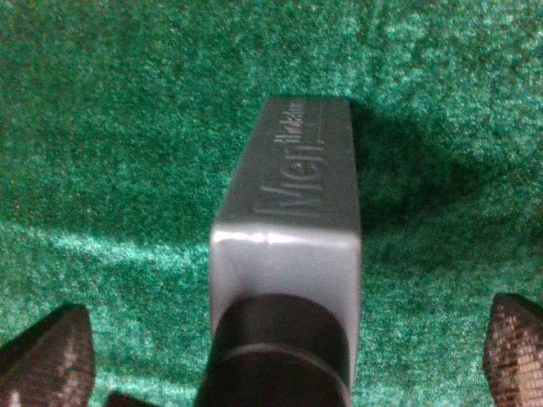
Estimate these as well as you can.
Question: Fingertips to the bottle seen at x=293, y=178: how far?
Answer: 1.5in

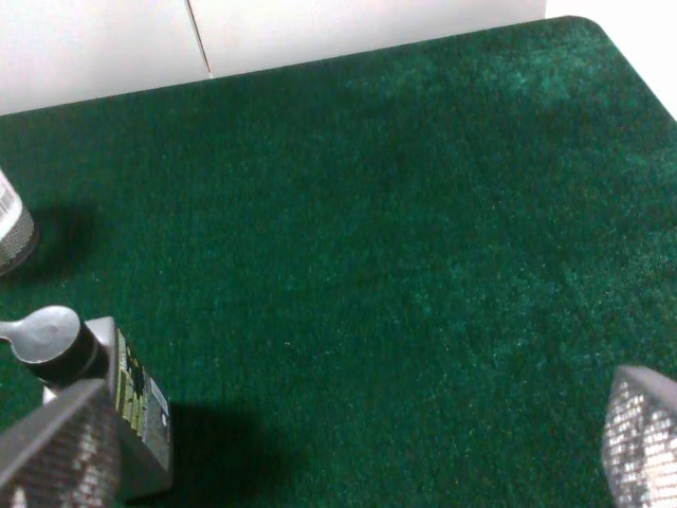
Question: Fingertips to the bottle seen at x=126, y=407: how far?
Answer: 9.5in

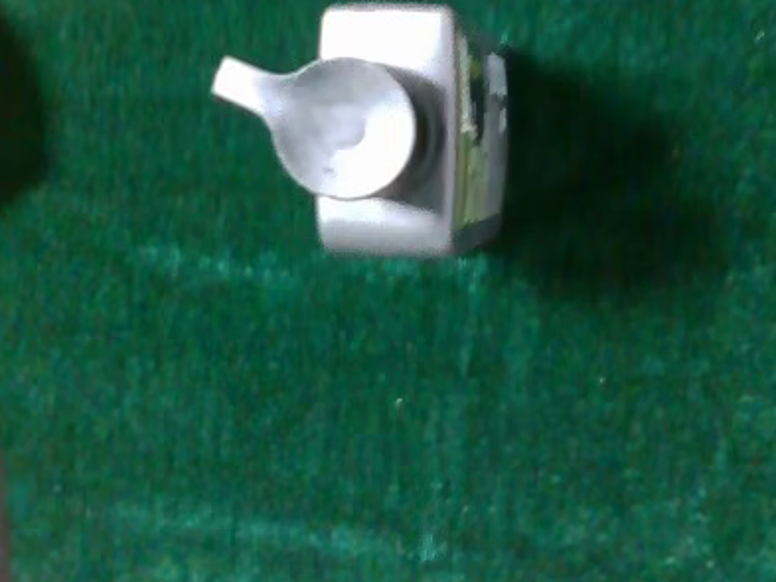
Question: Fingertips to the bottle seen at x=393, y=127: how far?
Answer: 5.6in

